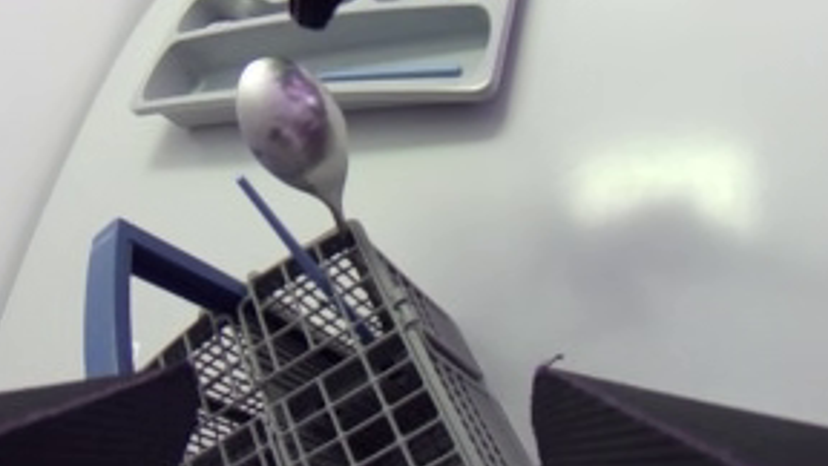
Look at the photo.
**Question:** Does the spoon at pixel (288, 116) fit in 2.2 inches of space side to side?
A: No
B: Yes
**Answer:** B

